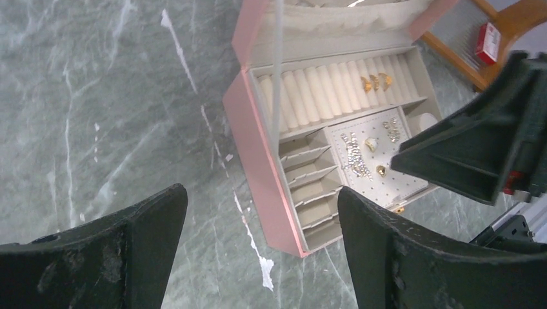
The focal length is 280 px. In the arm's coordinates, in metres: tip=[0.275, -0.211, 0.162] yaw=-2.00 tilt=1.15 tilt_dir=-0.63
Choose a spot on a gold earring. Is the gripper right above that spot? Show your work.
Gold earring: pixel (386, 77)
Spot straight below the gripper: (206, 202)
Offset right in the picture ≈ 0.179 m
Offset up in the picture ≈ 0.141 m
Picture right, in the arm's axes = (cos(yaw), sin(yaw)) = (cos(-2.00), sin(-2.00)) = (-0.416, -0.909)
Picture up, in the arm's axes = (-sin(yaw), cos(yaw)) = (0.909, -0.416)
Move = offset right · picture right + offset up · picture up = 0.179 · (-0.416, -0.909) + 0.141 · (0.909, -0.416) = (0.054, -0.221) m
Goal = tip + move = (0.275, -0.211) + (0.054, -0.221) = (0.329, -0.432) m
Length of the move = √(0.054² + (-0.221)²) = 0.228 m
Lined up (within 0.02 m)? 0.228 ≥ 0.02, so no
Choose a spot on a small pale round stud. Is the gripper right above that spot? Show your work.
Small pale round stud: pixel (371, 143)
Spot straight below the gripper: (206, 202)
Offset right in the picture ≈ 0.147 m
Offset up in the picture ≈ 0.060 m
Picture right, in the arm's axes = (cos(yaw), sin(yaw)) = (cos(-2.00), sin(-2.00)) = (-0.416, -0.909)
Picture up, in the arm's axes = (-sin(yaw), cos(yaw)) = (0.909, -0.416)
Move = offset right · picture right + offset up · picture up = 0.147 · (-0.416, -0.909) + 0.060 · (0.909, -0.416) = (-0.007, -0.159) m
Goal = tip + move = (0.275, -0.211) + (-0.007, -0.159) = (0.268, -0.370) m
Length of the move = √((-0.007)² + (-0.159)²) = 0.159 m
Lined up (within 0.02 m)? 0.159 ≥ 0.02, so no
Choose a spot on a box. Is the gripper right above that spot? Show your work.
Box: pixel (354, 85)
Spot straight below the gripper: (206, 202)
Offset right in the picture ≈ 0.139 m
Offset up in the picture ≈ 0.127 m
Picture right, in the arm's axes = (cos(yaw), sin(yaw)) = (cos(-2.00), sin(-2.00)) = (-0.416, -0.909)
Picture up, in the arm's axes = (-sin(yaw), cos(yaw)) = (0.909, -0.416)
Move = offset right · picture right + offset up · picture up = 0.139 · (-0.416, -0.909) + 0.127 · (0.909, -0.416) = (0.058, -0.179) m
Goal = tip + move = (0.275, -0.211) + (0.058, -0.179) = (0.333, -0.390) m
Length of the move = √(0.058² + (-0.179)²) = 0.188 m
Lined up (within 0.02 m)? 0.188 ≥ 0.02, so no
